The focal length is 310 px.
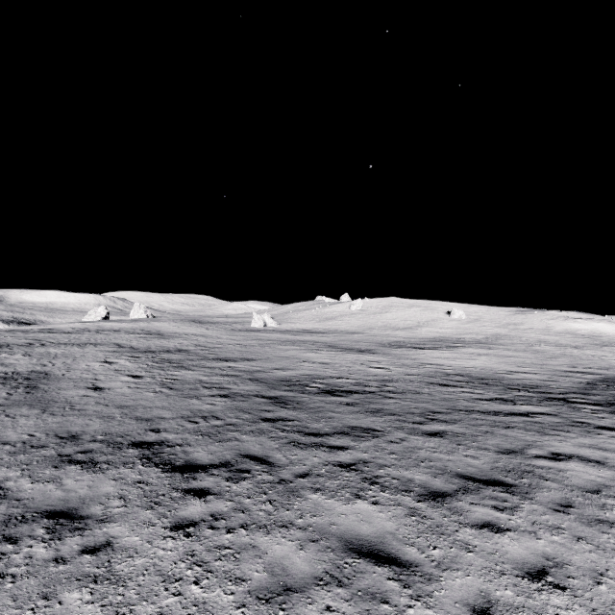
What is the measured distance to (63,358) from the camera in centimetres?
2159

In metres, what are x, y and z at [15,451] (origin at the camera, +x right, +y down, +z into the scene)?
(-7.59, 3.74, 8.00)

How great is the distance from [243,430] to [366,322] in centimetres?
5979

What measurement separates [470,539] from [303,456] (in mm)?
4221

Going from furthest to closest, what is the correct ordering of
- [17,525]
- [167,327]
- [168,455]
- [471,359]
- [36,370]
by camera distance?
[167,327]
[471,359]
[36,370]
[168,455]
[17,525]

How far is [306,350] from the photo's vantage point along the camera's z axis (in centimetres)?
3306

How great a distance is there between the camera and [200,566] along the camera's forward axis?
4.66 meters

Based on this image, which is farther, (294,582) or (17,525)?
(17,525)

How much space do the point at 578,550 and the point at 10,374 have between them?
23.2m

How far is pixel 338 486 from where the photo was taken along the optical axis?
276 inches

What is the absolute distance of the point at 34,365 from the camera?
18766mm

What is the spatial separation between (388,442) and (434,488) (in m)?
2.59

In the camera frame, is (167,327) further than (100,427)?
Yes

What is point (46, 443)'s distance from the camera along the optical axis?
8.54 metres

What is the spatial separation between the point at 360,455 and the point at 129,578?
5875 millimetres

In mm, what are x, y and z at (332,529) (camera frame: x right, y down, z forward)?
(445, 4038, 5582)

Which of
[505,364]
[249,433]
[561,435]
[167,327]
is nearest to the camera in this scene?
[249,433]

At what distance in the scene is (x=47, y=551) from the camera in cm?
481

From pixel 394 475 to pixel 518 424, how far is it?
747cm

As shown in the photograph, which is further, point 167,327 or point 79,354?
point 167,327

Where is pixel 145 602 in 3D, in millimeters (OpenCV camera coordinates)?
(-2133, 3880, 4051)

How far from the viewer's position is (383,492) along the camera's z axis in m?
6.86

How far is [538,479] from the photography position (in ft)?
25.5
